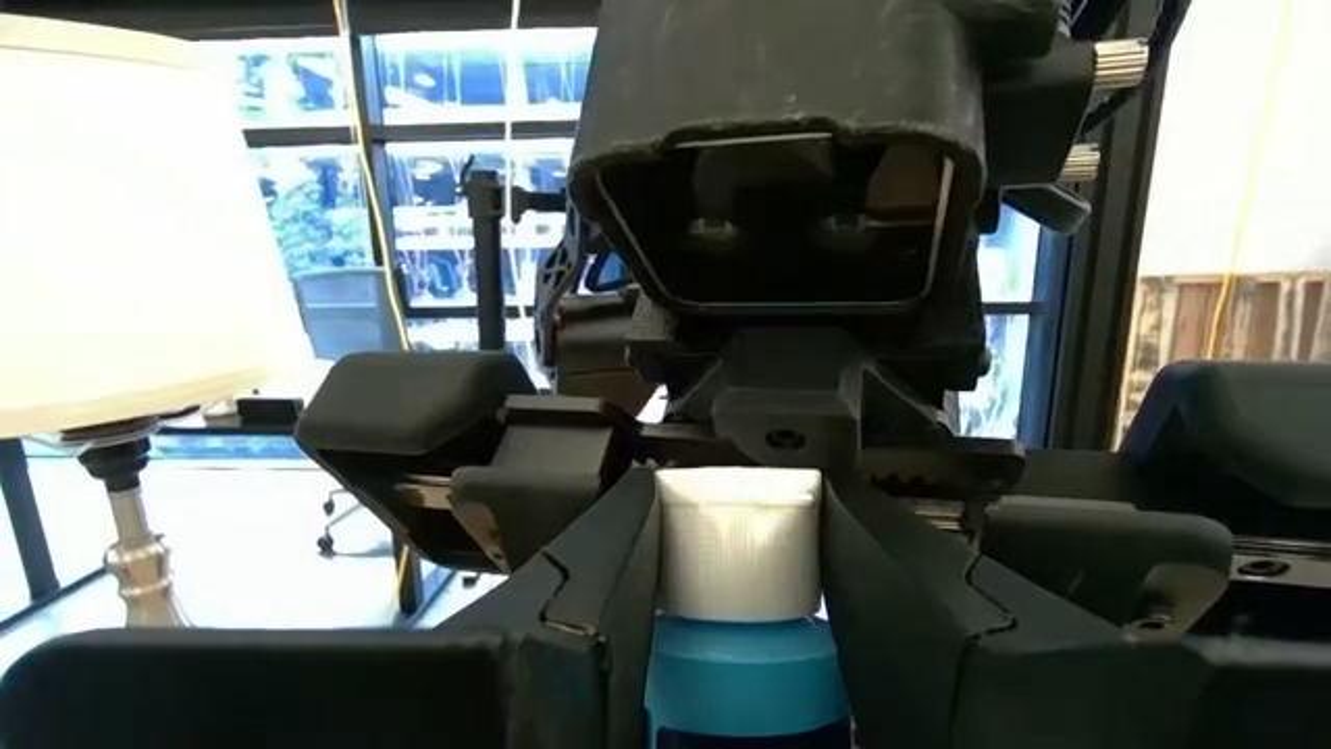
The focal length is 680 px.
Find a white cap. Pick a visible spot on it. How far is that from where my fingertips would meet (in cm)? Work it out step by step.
Where the fingertips would meet: pixel (734, 498), depth: about 11.0 cm
White cap: pixel (737, 510), depth: about 9.7 cm
Forward = object depth - fingertip depth = 9.7 - 11.0 = -1.3 cm
Right of the fingertips: about -0.1 cm
Down from the fingertips: about 0.0 cm
Total distance = sqrt(forward^2 + right^2 + down^2) = sqrt((-1.3)^2 + (-0.1)^2 + 0.0^2) = 1.3 cm
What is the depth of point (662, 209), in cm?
11.7
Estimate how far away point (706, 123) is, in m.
0.104
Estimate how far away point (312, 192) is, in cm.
257.2
